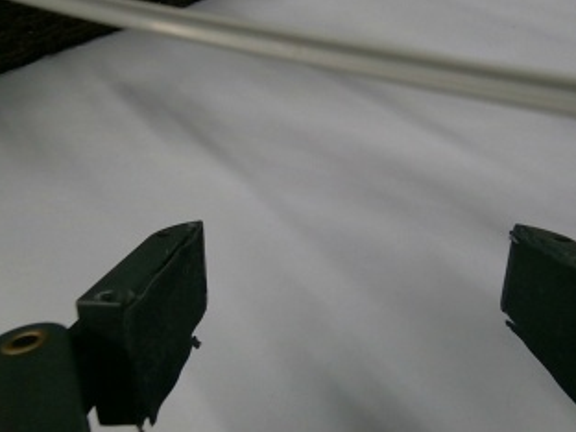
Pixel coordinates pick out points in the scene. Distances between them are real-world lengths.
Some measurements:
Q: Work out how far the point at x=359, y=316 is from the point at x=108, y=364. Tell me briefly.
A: approx 120 mm
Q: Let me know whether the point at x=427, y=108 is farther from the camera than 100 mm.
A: yep
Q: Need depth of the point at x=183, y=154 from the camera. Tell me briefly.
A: Estimated at 247 mm.
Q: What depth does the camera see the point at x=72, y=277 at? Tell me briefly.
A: Estimated at 200 mm.
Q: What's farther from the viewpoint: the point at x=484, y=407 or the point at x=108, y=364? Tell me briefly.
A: It's the point at x=484, y=407.
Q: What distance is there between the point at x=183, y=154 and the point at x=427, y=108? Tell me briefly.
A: About 154 mm apart.
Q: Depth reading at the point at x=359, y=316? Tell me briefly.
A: 168 mm.
